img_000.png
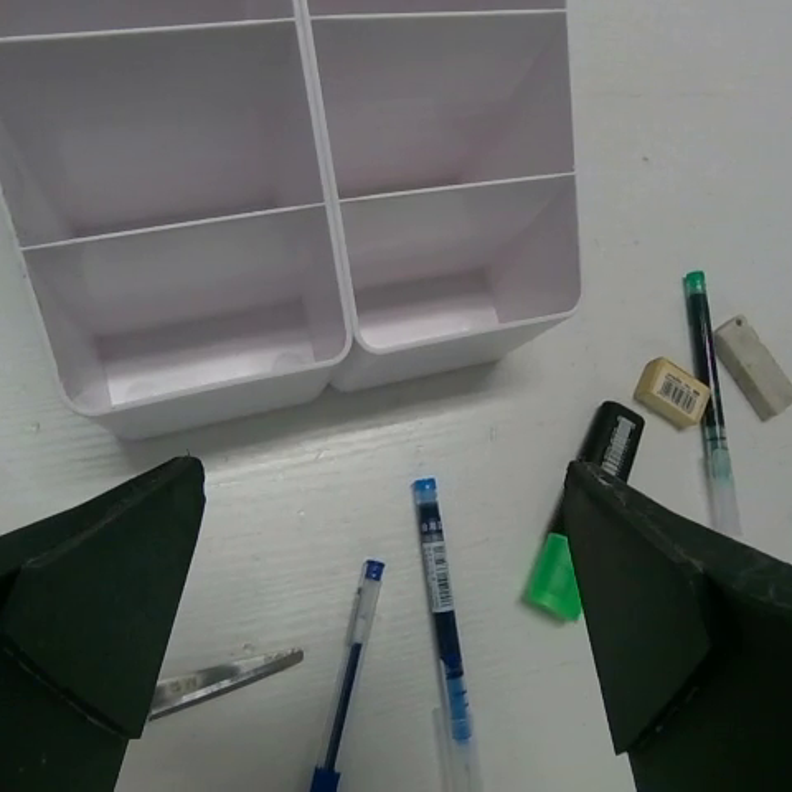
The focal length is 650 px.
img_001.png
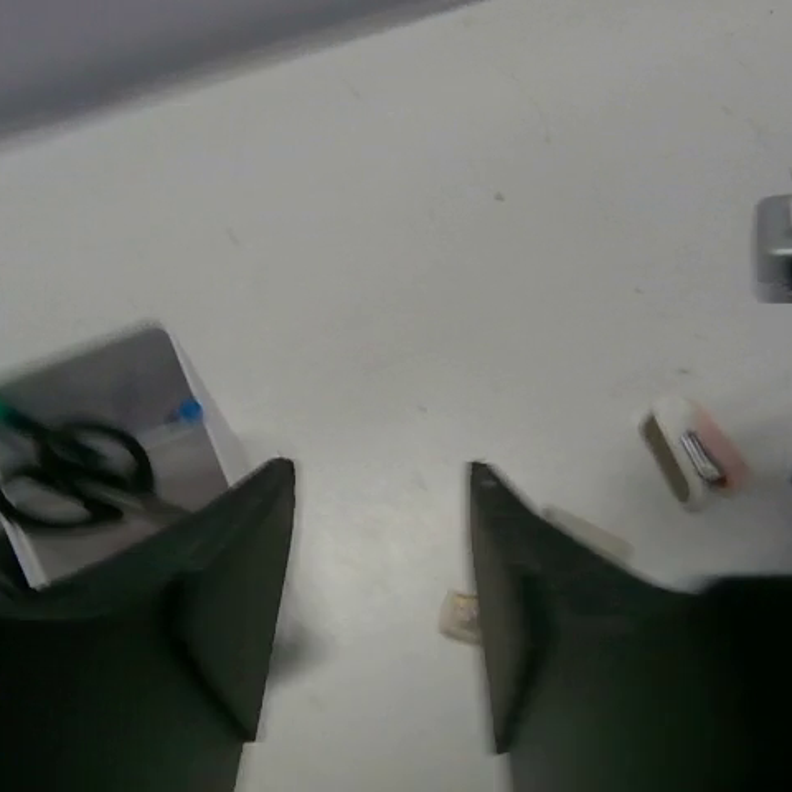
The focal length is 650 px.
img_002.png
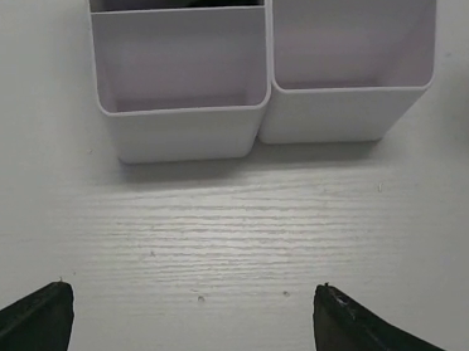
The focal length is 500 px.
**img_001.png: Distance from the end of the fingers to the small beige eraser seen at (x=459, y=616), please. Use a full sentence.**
From the fingertips, the distance to the small beige eraser seen at (x=459, y=616) comes to 243 mm.

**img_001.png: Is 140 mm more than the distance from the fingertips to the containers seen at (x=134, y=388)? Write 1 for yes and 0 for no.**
0

